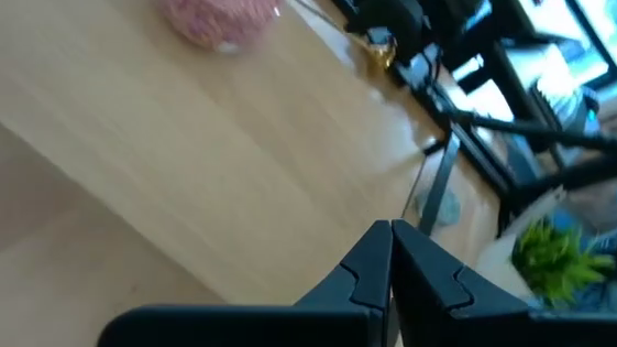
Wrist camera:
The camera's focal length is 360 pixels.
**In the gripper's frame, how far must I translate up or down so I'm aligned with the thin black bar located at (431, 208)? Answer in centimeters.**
You'd move 4.6 centimeters down.

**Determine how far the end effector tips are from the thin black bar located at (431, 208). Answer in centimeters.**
My estimate: 13.0 centimeters.

